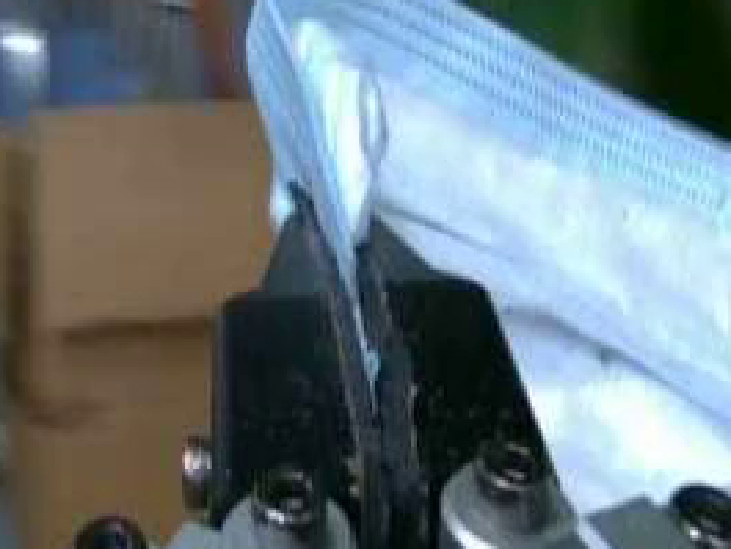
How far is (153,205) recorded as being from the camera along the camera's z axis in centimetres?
91.7

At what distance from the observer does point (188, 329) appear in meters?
0.956

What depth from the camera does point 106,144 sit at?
2.934 feet

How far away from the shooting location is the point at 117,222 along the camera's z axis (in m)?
0.903

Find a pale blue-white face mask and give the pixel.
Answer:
[553, 208]

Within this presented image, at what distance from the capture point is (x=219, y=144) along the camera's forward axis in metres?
0.942

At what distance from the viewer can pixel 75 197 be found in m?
0.885

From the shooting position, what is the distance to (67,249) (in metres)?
0.885
